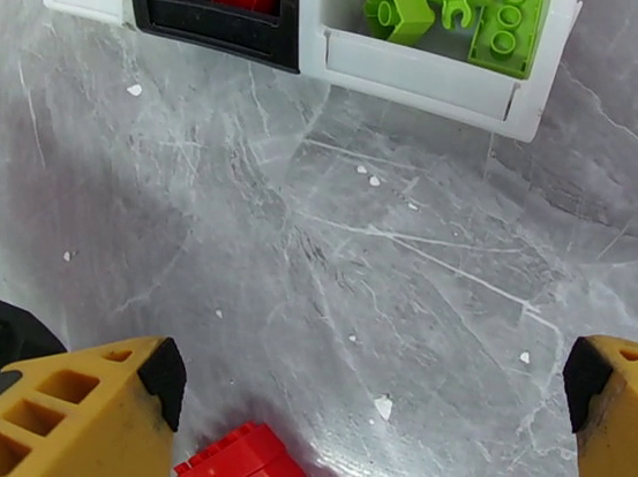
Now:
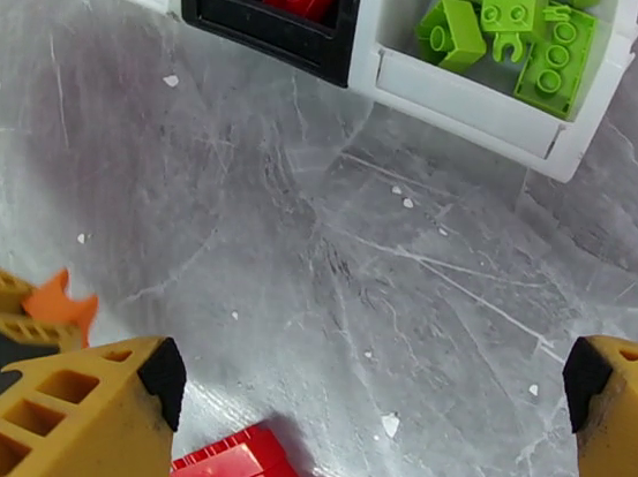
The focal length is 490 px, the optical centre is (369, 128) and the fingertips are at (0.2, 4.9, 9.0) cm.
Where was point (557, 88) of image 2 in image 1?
[513, 48]
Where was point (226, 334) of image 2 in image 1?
[213, 333]
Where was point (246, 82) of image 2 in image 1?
[205, 81]
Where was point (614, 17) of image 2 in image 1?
out of view
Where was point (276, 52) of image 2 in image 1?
[228, 47]
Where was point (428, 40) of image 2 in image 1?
[376, 17]
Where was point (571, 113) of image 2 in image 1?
[527, 71]
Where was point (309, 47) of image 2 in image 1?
[258, 38]
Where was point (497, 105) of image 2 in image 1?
[449, 71]
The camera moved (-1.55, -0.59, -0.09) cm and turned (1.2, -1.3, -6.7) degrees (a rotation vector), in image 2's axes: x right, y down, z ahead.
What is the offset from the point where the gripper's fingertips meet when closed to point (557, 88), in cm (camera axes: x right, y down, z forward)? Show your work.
Same point in image 1: (513, 48)
Lens distortion: too large to triangulate
Depth by eye ≈ 24.1 cm
Right of the camera ≈ 9.8 cm
Down from the camera ≈ -2.1 cm
From the fingertips = (right, down, depth) − fingertips = (9.8, -2.1, 24.1) − (0.2, 4.9, 9.0) = (9.6, -7.0, 15.1) cm
Would the fingertips close on that exact spot? no
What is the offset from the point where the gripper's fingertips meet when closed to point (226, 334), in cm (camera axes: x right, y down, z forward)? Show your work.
Same point in image 1: (213, 333)
Lens distortion: too large to triangulate
Depth by eye ≈ 24.7 cm
Right of the camera ≈ -8.1 cm
Down from the camera ≈ 11.6 cm
From the fingertips = (right, down, depth) − fingertips = (-8.1, 11.6, 24.7) − (0.2, 4.9, 9.0) = (-8.3, 6.7, 15.7) cm
Would the fingertips close on that exact spot? no
